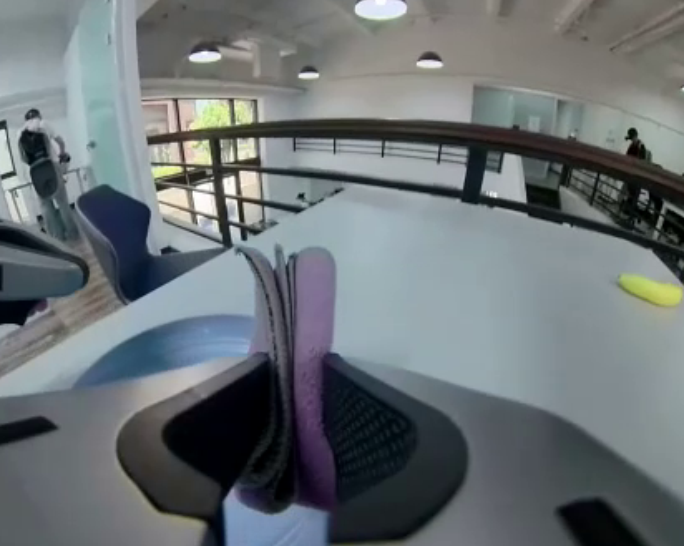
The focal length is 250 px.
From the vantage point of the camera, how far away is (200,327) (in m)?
0.24

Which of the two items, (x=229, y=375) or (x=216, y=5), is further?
(x=216, y=5)

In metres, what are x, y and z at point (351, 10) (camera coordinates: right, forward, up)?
(0.419, 3.441, 5.170)

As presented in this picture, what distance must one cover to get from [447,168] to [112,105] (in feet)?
21.36

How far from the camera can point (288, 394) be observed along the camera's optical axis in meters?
0.10

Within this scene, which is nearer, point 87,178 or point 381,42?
point 87,178

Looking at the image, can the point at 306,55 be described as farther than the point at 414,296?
Yes

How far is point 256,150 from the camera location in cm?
639.5

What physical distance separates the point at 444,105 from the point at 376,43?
2.26 m

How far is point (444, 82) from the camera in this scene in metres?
4.74

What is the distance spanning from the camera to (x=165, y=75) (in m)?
2.97

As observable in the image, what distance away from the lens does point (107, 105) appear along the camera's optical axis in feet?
3.63

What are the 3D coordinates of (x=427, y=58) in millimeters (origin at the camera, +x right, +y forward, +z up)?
(1790, 3674, 3916)

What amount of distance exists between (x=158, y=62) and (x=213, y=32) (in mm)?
1347

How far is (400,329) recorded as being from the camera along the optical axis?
0.30 metres

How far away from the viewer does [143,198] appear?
1.49 metres

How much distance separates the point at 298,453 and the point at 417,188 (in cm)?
88.8

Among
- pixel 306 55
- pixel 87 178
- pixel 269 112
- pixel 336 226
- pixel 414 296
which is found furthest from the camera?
pixel 269 112

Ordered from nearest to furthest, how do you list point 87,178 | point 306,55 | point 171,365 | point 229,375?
point 229,375 → point 171,365 → point 87,178 → point 306,55

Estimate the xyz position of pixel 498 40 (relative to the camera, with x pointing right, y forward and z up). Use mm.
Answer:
(3685, 3702, 4762)

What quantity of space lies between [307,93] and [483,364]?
7.78 metres

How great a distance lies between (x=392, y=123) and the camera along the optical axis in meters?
0.78

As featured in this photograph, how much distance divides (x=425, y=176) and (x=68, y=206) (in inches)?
277.75
